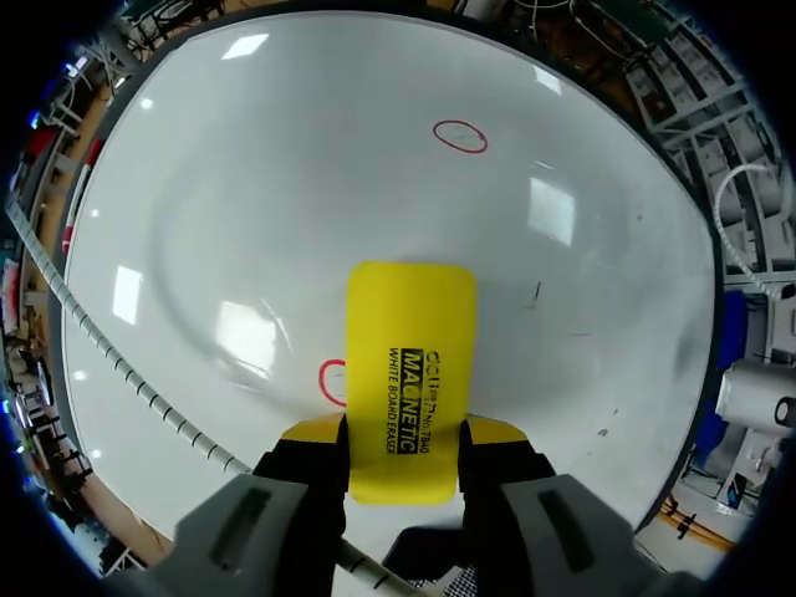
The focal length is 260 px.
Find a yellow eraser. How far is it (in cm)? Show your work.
Pixel: (411, 336)
Opposite edges: (346, 382), (468, 385)
Size in pixels = √((468 - 346)² + (385 - 382)²) = 122 px
True size ≈ 4.7 cm
Depth = focal length × true size / size in pixels = 260 × 4.7 / 122 = 10.0 cm
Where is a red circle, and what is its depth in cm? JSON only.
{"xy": [465, 149], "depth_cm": 13.7}
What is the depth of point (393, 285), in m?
0.095
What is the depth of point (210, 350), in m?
0.119
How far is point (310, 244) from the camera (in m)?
0.127
